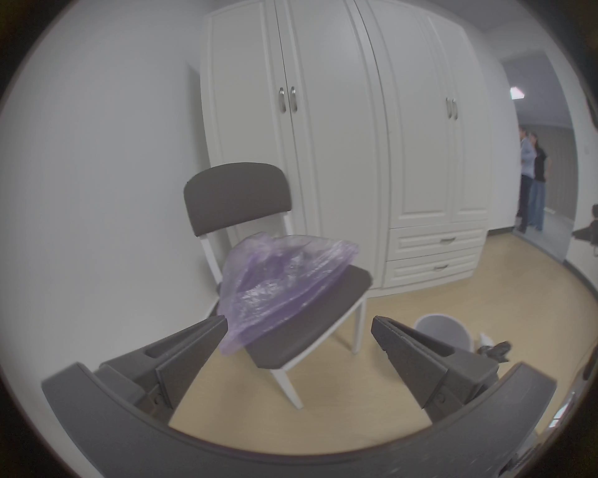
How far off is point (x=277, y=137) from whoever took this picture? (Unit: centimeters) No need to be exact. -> 60
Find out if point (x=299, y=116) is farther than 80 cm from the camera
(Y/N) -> N
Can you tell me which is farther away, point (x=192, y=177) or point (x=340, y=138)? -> point (x=340, y=138)
